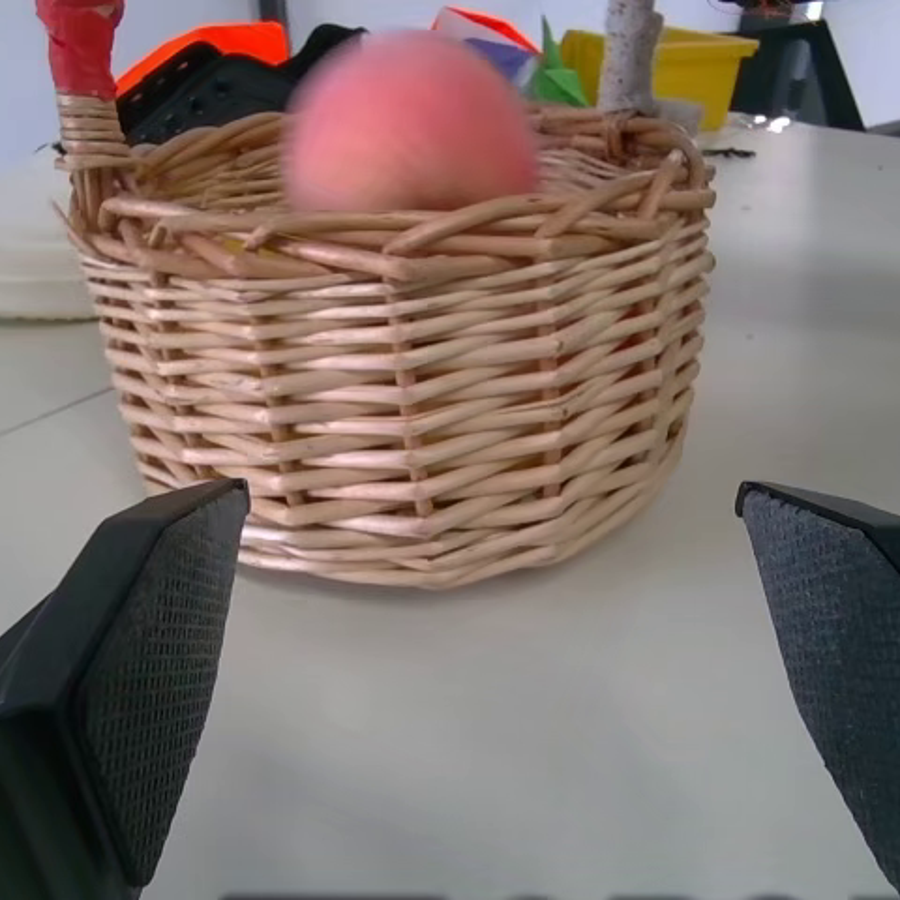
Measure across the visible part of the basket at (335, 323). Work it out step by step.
Physical size ~ 17.8 cm
Endpoints: (88, 283), (693, 383)
Size in pixels = sqrt((693 - 88)**2 + (383 - 283)**2) = 613 px
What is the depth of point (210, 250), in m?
0.174
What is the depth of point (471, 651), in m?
0.199
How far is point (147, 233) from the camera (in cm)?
19.0
